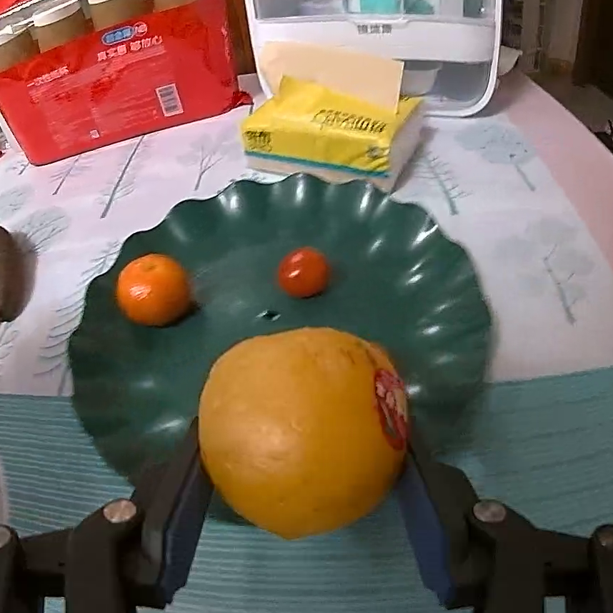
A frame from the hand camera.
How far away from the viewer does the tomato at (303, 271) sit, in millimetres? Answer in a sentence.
In this image, the depth of the tomato at (303, 271) is roughly 246 millimetres.
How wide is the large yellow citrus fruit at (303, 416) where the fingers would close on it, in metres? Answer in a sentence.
The large yellow citrus fruit at (303, 416) has a width of 0.048 metres.
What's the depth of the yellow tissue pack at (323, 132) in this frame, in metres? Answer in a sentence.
The yellow tissue pack at (323, 132) appears at a camera distance of 0.313 metres.
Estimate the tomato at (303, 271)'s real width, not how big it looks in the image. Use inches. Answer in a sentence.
The tomato at (303, 271) has a width of 1.2 inches.
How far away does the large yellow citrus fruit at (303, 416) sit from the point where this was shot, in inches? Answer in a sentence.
Along the camera's viewing axis, the large yellow citrus fruit at (303, 416) is 3.4 inches out.
